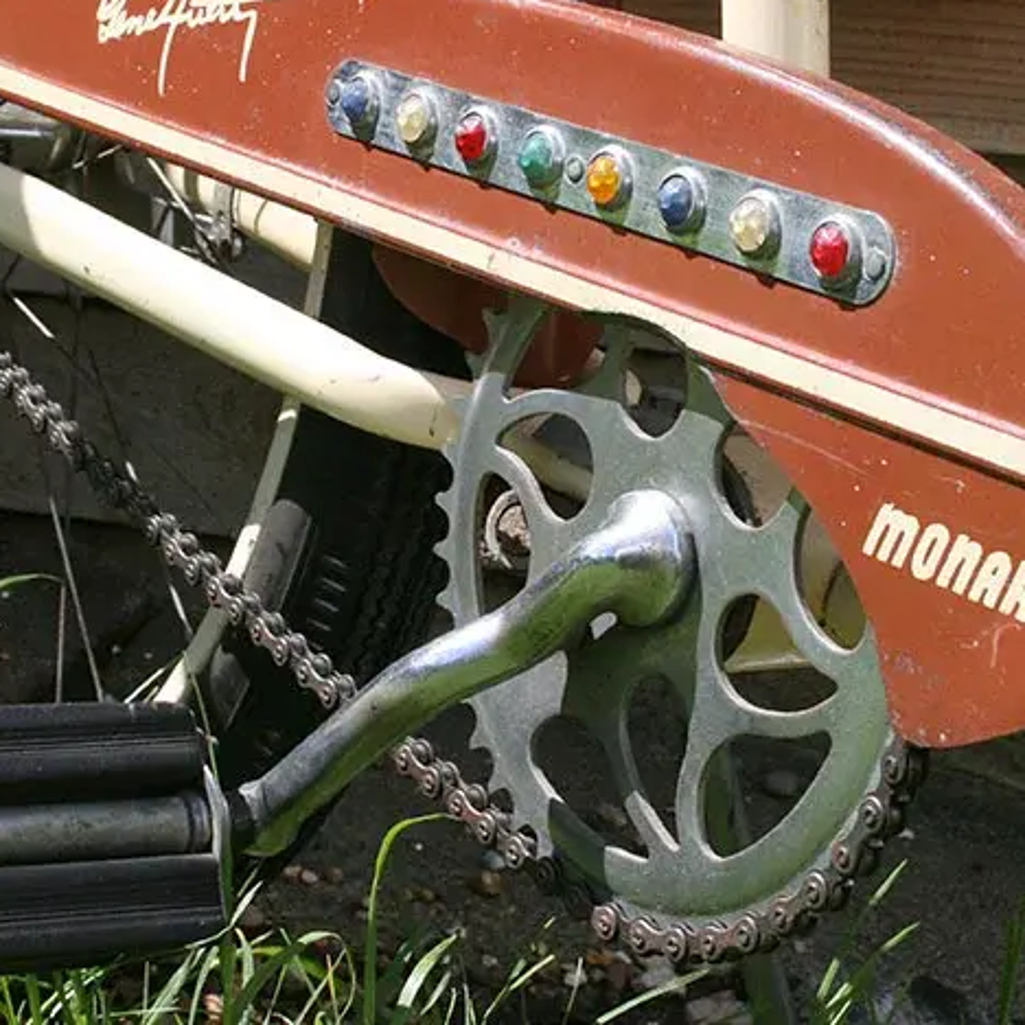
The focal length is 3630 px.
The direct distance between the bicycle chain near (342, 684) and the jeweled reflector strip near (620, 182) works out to 213 mm.
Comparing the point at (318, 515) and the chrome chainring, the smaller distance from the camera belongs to the chrome chainring.
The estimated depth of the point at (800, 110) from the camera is 987 mm.
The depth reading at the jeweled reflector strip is 1023 mm.
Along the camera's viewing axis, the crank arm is 1058 mm out.
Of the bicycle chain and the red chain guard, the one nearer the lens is the red chain guard.
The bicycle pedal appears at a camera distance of 1140 mm.
